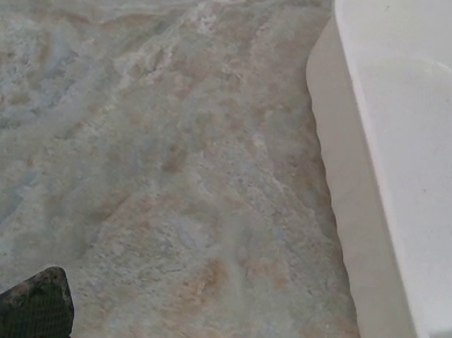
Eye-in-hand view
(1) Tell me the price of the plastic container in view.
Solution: Can't tell from the photo.
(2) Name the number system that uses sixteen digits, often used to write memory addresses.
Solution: Hexadecimal
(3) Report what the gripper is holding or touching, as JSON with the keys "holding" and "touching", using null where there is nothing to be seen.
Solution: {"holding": null, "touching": null}
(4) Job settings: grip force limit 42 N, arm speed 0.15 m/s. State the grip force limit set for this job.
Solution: The grip force limit for this job is 42 N.
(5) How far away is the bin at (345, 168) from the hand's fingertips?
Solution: 144mm
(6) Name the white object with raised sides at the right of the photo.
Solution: It is a white plastic bin or tray, only partly in view.
